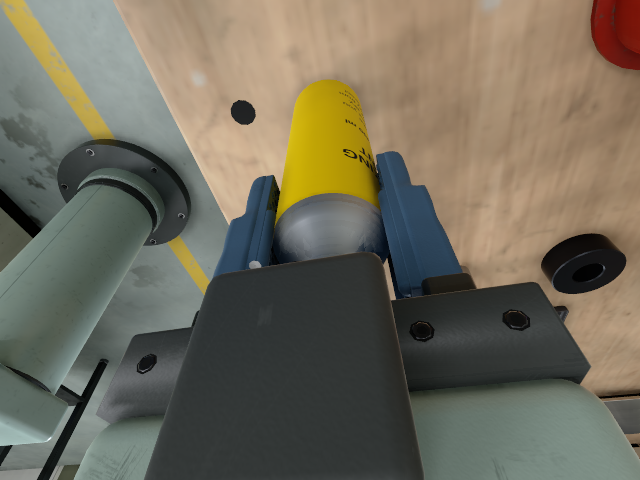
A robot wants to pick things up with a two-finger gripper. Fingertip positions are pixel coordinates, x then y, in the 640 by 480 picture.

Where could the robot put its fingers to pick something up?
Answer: [[535, 280], [625, 236]]

